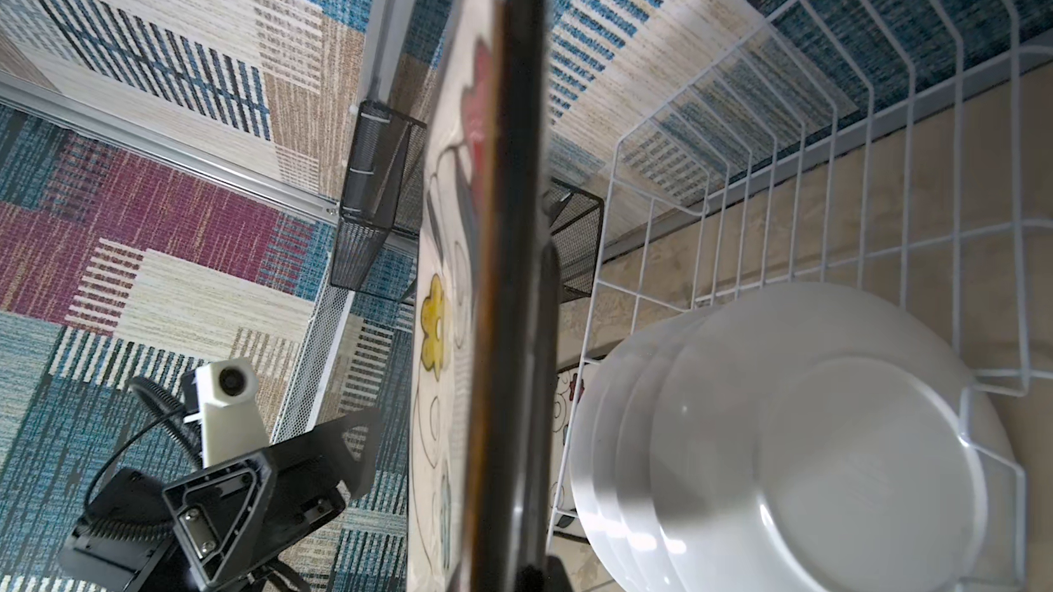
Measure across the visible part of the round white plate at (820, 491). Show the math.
Physical span ≈ 15.8 cm
Edge pixels: (652, 494), (986, 494)
Span in the image = 986 - 652 = 334 px
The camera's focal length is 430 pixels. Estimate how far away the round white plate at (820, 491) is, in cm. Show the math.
Distance = focal length · physical span / span in the image = 430 · 15.8 / 334 = 20.3 cm
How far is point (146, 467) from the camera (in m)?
0.66
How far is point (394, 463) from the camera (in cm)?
81.8
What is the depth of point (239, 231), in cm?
75.0
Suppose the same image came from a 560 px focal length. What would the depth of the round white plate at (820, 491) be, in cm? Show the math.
Distance = focal length · physical span / span in the image = 560 · 15.8 / 334 = 26.5 cm
